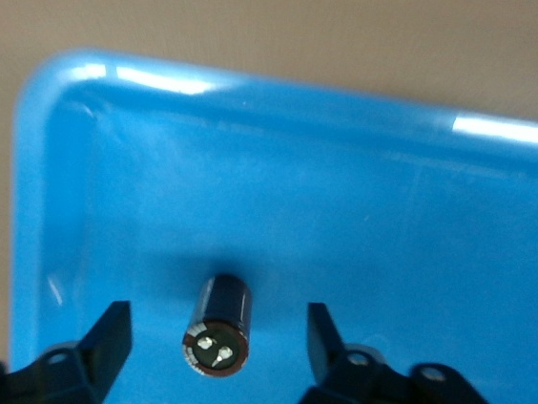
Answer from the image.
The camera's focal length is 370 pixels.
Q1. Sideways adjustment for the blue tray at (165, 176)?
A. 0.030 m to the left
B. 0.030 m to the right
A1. A

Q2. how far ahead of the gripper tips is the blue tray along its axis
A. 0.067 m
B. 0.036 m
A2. B

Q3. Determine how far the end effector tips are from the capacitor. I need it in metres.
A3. 0.005 m.

